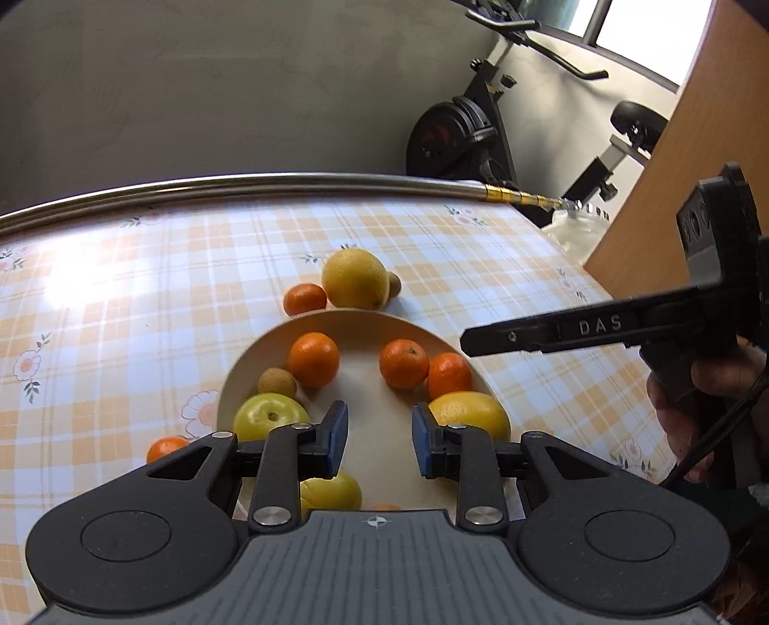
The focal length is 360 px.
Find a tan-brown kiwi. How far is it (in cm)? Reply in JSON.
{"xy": [278, 382], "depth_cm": 22.0}
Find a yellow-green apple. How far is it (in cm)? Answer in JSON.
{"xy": [270, 415], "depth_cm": 18.4}
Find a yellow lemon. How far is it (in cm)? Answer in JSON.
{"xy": [474, 415], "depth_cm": 20.5}
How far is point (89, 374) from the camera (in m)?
0.20
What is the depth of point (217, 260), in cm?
32.1
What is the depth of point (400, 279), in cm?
33.4
